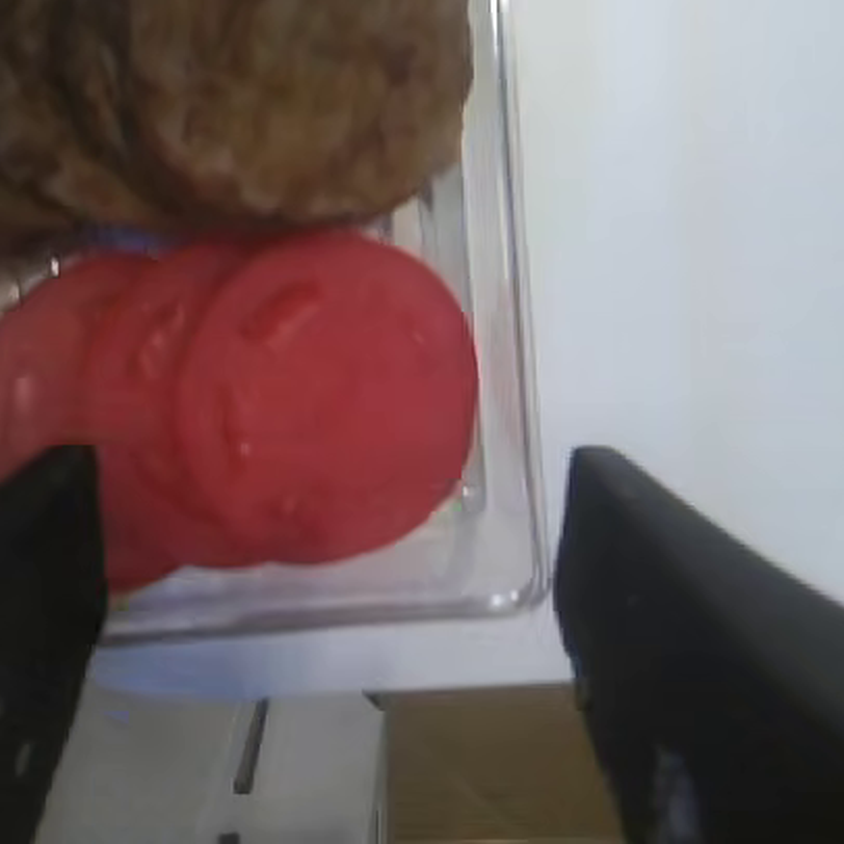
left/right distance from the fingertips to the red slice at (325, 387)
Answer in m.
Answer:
0.001 m left
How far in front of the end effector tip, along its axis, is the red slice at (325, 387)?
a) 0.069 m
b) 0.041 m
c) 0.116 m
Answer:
c
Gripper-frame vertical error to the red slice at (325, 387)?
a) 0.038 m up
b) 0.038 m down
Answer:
b
